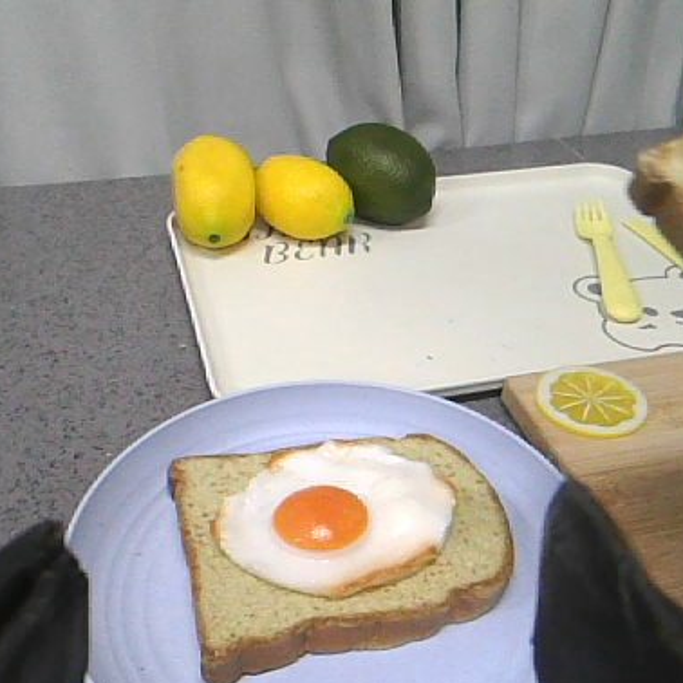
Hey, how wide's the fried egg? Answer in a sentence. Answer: My estimate is 4.1 inches.
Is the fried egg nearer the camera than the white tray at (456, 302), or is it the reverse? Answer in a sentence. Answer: That would be the fried egg.
